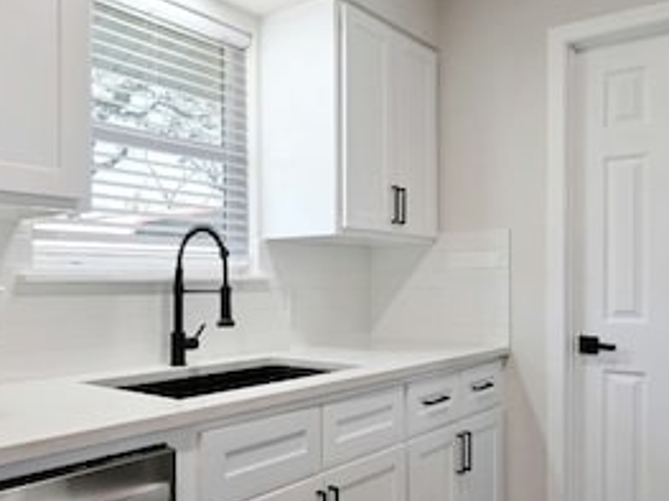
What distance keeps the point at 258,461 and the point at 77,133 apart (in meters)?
0.86

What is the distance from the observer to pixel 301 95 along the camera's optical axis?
2551mm

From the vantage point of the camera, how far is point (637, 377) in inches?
107

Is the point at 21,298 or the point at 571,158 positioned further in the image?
the point at 571,158

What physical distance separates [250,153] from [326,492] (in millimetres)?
1344

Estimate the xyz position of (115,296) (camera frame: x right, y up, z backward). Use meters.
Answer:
(-0.65, -0.14, -2.02)

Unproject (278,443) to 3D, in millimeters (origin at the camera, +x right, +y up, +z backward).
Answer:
(-140, -462, -1651)

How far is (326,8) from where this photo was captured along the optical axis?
248cm

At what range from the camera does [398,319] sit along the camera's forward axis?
10.2 feet

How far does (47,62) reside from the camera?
1506 millimetres

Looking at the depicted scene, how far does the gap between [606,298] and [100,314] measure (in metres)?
1.88

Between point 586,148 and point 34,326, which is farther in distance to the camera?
point 586,148

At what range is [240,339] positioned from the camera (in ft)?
7.98

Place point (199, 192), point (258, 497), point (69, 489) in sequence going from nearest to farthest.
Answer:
point (69, 489) < point (258, 497) < point (199, 192)

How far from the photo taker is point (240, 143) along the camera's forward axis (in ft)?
8.62

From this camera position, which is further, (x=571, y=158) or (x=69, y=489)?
(x=571, y=158)

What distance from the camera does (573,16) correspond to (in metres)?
2.80

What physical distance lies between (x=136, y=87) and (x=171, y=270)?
596 mm

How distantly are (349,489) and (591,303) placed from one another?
1388 mm

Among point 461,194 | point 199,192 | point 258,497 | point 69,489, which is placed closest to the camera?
point 69,489

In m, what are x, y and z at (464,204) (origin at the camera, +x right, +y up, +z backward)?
(0.53, 0.19, -3.01)

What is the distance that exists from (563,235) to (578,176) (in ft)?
0.84

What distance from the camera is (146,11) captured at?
223 cm
